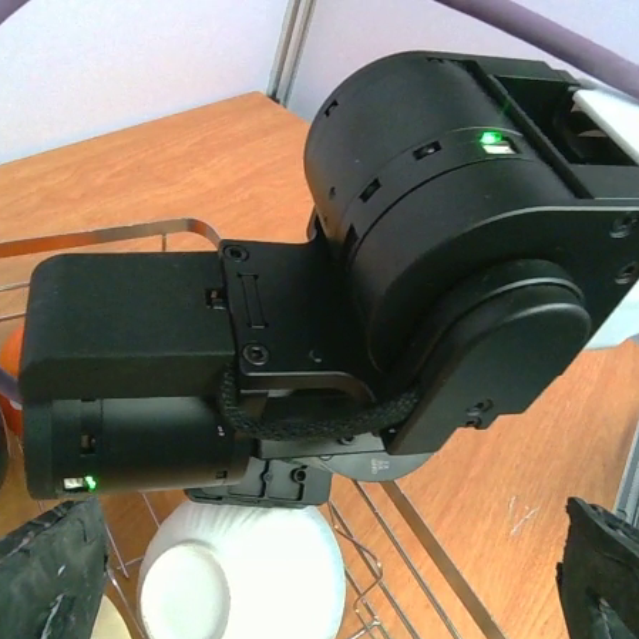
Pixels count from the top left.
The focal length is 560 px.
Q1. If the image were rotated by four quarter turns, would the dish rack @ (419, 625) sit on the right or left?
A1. Right

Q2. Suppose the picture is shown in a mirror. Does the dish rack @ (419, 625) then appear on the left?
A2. Yes

